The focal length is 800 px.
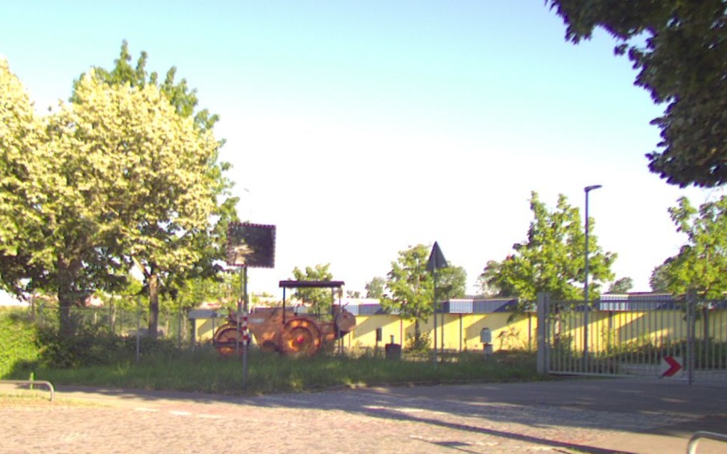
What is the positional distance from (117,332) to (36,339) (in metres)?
2.85

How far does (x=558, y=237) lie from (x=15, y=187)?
28698 mm

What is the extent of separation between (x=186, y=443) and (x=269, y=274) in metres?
7.05

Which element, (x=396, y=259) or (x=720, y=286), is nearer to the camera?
(x=720, y=286)

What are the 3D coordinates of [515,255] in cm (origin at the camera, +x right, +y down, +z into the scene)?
(794, 160, 4522)

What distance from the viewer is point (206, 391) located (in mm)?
17087

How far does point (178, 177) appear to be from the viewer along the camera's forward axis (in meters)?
24.9

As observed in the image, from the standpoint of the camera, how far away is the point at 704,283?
3353 cm

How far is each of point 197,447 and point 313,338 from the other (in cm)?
1415

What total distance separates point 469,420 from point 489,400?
3812mm

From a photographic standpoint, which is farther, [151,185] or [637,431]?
[151,185]

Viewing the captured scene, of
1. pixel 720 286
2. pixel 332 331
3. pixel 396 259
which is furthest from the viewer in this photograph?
pixel 396 259

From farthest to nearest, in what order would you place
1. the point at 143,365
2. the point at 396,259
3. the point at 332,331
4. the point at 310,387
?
the point at 396,259, the point at 332,331, the point at 143,365, the point at 310,387

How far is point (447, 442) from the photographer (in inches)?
411

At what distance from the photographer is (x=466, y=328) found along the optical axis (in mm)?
64623

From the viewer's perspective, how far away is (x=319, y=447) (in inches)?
391

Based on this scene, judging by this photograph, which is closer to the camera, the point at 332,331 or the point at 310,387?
the point at 310,387

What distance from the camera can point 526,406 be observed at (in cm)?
1514

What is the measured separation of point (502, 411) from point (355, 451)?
5.10m

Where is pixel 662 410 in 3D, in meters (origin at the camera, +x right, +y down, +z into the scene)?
(5.24, 3.21, 15.13)

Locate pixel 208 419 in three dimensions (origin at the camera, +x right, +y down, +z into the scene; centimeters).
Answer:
(-249, 303, 1262)

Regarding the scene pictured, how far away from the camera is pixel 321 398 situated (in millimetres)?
16489

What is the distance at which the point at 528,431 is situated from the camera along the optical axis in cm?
1150
